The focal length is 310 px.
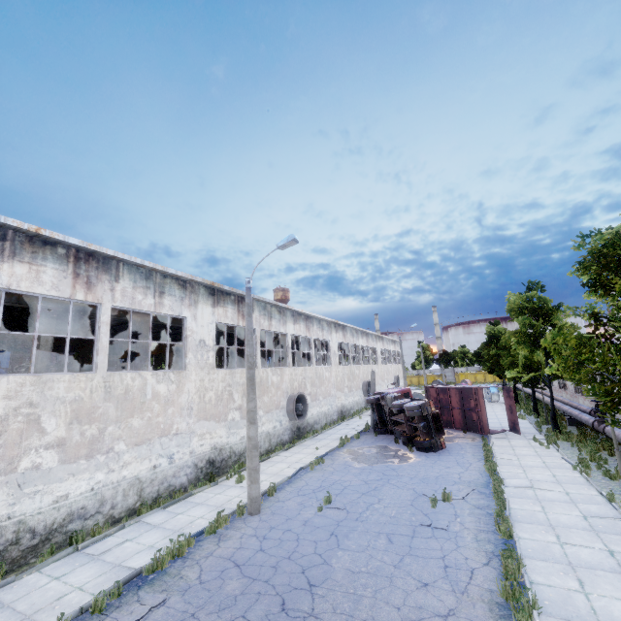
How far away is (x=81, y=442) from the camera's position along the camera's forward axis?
35.0ft

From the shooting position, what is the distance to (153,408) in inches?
520

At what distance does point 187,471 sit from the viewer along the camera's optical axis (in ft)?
46.8

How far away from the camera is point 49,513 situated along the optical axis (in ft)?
31.6

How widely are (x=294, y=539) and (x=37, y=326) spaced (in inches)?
418

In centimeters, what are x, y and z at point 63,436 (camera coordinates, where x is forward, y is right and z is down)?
(1022, -813, 414)

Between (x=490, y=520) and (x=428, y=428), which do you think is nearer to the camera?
(x=490, y=520)

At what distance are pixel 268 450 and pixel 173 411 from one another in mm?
8036

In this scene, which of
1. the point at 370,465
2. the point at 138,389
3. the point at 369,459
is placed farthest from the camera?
the point at 369,459

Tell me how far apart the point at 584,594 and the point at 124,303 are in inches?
630

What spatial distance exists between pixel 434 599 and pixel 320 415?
20.7 metres

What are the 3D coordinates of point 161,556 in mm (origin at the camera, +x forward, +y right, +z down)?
(8383, -4021, 6641)

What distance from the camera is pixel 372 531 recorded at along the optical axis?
958 cm

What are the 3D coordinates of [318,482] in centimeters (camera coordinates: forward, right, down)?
(1408, 37, 781)

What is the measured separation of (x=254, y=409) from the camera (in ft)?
39.3

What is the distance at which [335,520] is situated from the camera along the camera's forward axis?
1041 centimetres

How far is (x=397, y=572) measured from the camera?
756cm

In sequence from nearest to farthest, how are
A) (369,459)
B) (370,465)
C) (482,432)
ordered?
(370,465)
(369,459)
(482,432)

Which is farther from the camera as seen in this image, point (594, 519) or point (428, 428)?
point (428, 428)

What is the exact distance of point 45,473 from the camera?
31.7ft

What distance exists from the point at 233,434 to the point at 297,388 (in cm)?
774

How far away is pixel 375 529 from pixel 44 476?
10.4 meters

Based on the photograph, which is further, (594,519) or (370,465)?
(370,465)
